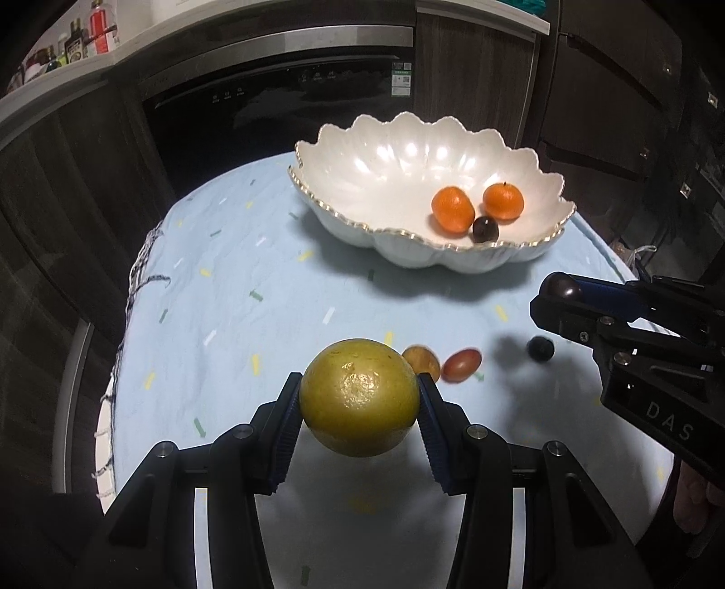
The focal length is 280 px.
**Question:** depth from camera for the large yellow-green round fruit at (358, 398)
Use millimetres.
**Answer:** Roughly 86 millimetres

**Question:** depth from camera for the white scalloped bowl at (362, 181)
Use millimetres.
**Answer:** Roughly 305 millimetres

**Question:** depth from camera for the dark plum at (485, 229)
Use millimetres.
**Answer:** Roughly 228 millimetres

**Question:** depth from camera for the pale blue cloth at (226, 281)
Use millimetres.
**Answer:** Roughly 231 millimetres

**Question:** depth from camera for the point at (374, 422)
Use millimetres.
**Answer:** Roughly 85 millimetres

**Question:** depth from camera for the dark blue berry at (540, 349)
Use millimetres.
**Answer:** Roughly 174 millimetres

